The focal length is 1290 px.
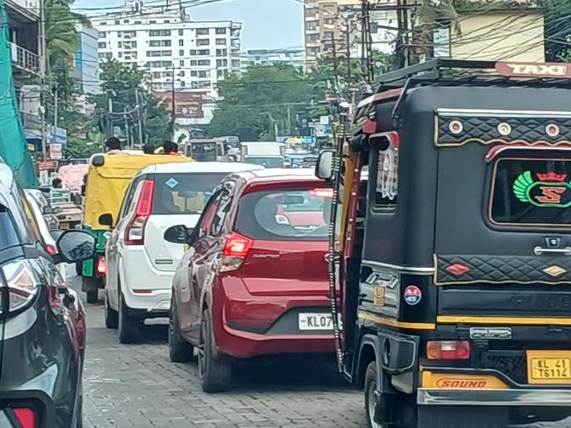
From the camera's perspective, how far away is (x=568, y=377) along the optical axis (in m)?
7.25

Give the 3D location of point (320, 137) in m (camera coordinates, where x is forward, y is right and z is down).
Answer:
(73.92, 1.98, -4.37)

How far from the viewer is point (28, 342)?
4.86 meters

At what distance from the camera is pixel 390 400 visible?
7.60m

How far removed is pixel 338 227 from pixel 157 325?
7489mm

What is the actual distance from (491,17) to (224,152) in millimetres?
12720

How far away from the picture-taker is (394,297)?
23.9 ft

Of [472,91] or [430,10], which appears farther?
[430,10]

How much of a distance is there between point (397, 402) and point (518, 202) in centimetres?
140

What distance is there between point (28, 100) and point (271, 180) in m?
59.4

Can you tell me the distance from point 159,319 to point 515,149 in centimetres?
1011

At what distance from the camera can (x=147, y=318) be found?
14.2m

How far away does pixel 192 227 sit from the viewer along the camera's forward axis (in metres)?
13.4

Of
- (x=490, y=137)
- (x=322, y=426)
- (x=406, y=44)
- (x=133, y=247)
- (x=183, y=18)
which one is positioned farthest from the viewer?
(x=183, y=18)

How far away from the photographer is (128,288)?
13801mm

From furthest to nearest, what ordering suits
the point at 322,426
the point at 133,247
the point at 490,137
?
the point at 133,247 → the point at 322,426 → the point at 490,137

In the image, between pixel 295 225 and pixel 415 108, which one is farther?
pixel 295 225

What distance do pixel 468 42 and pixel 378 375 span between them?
38.1m

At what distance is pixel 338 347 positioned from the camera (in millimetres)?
8889

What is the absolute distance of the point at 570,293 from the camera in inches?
285

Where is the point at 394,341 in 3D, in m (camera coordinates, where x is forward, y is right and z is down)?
(7.28, 0.61, 0.72)

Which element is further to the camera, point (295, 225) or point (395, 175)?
point (295, 225)

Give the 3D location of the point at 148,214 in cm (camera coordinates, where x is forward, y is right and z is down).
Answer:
(1384, -147, 0)
